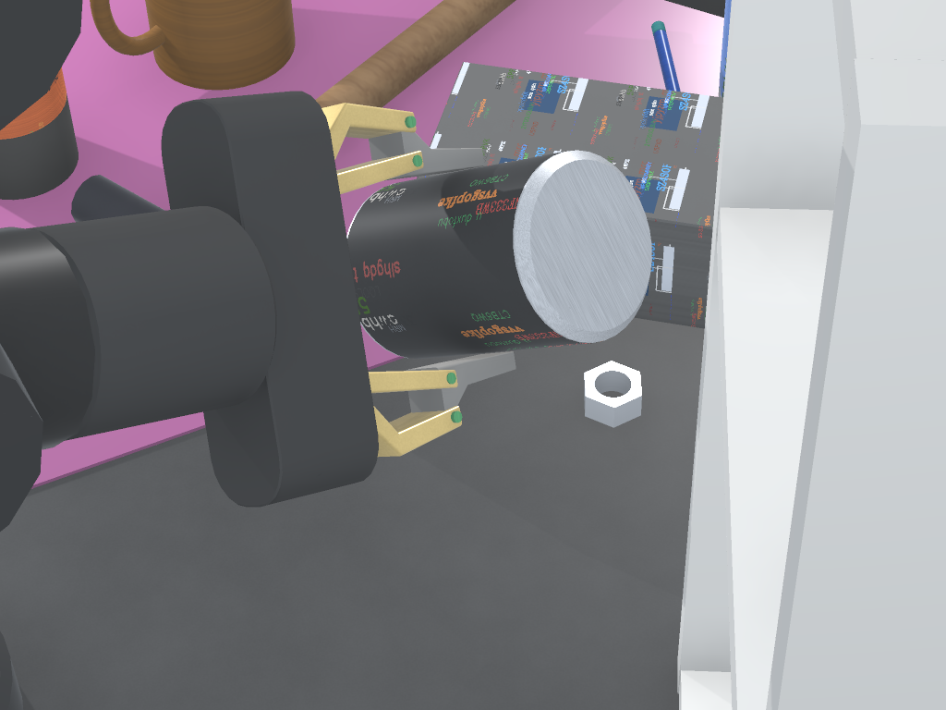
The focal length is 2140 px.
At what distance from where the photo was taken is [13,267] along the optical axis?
0.677 metres

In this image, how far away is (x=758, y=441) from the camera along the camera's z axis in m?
0.611

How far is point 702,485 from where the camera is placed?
778 mm

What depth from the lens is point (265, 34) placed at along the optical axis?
3.718ft

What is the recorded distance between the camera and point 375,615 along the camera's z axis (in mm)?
902

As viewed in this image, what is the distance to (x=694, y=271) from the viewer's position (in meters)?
0.988

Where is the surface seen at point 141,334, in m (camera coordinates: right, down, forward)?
(-0.108, -0.007, 0.700)

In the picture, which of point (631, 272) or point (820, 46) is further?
point (631, 272)

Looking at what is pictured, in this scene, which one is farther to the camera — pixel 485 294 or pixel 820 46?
pixel 485 294

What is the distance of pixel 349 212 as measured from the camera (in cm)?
107.6

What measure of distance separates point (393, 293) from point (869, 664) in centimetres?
45.4

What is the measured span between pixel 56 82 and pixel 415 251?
306 millimetres

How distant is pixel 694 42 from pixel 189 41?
273 mm

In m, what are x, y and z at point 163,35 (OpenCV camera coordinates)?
(-0.164, -0.169, 1.133)

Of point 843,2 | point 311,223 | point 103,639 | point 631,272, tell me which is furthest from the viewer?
point 103,639

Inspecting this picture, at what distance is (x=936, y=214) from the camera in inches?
13.11

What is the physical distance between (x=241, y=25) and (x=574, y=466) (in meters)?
0.322
